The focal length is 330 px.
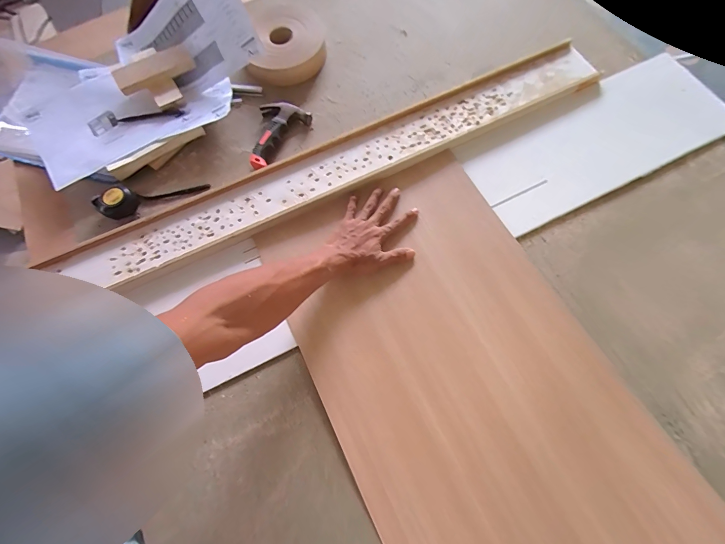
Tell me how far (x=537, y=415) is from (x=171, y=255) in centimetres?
65.0

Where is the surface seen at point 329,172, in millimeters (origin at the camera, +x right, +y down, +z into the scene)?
(-64, -192, 637)

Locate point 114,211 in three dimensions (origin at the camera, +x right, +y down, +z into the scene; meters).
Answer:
(-0.461, -0.113, 0.614)

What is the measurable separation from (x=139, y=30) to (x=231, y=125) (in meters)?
0.300

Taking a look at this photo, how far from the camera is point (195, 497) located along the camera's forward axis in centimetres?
47.5

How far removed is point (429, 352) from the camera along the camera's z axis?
531 mm

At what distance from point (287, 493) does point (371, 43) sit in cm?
90.7

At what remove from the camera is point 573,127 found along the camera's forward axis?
2.109 feet

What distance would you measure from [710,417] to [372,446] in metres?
0.500

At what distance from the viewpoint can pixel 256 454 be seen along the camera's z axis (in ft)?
1.602

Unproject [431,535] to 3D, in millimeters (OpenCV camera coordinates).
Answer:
(95, 366, 459)

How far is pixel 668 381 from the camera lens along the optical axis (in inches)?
19.73

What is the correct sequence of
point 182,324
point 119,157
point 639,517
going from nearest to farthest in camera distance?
point 182,324, point 639,517, point 119,157

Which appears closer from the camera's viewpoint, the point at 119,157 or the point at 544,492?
the point at 544,492

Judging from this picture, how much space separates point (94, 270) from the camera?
582 mm

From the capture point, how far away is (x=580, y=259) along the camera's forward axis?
570 mm

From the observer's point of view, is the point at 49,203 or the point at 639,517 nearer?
the point at 639,517

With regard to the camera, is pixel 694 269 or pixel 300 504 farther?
pixel 694 269

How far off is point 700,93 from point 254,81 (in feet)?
3.023

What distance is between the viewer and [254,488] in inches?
18.69

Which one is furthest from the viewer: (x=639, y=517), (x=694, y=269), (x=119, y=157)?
(x=119, y=157)

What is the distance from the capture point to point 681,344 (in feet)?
1.718

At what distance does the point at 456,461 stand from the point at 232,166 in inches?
26.41
